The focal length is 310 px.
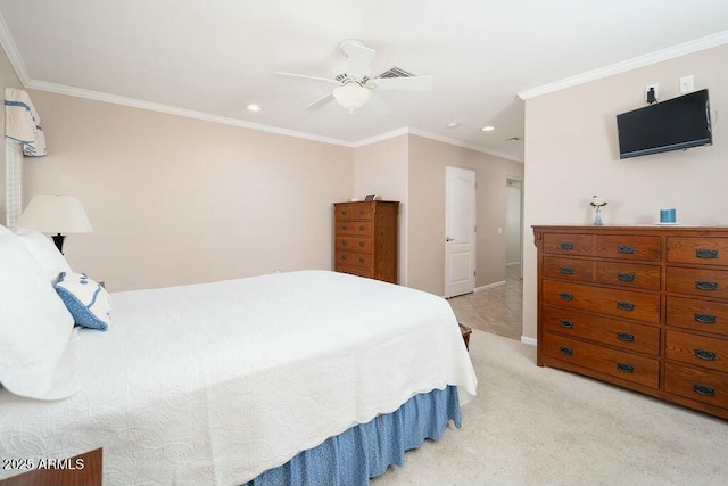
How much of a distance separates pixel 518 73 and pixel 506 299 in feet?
11.1

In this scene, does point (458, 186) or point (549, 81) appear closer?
point (549, 81)

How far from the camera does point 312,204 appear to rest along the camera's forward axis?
4.61 meters

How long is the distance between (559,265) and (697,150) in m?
1.22

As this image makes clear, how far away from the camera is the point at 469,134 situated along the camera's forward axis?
457 centimetres

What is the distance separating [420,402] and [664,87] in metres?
2.92

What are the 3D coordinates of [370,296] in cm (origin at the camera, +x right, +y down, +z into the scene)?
(4, 32, 184)

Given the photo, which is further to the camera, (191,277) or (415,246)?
(415,246)

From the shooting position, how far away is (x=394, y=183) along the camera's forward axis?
449 centimetres

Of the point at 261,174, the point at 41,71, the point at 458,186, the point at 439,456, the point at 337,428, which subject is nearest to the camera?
the point at 337,428

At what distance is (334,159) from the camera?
486cm

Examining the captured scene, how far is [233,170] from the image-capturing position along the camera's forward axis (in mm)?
3900

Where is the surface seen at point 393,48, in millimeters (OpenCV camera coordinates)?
(212, -1423, 2271)

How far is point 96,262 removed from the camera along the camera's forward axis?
10.1ft

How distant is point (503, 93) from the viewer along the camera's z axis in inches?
122

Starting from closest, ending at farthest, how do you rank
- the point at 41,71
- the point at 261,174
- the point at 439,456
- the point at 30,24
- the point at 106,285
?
the point at 439,456
the point at 30,24
the point at 41,71
the point at 106,285
the point at 261,174

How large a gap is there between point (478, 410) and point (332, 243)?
3.30m

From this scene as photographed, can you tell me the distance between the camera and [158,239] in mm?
3424

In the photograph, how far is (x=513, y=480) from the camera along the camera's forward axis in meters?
1.45

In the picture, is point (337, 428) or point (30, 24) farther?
point (30, 24)

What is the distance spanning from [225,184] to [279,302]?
8.61 ft

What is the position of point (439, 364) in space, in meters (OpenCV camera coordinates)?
(0.40, 0.65, 1.66)

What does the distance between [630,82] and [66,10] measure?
401 cm
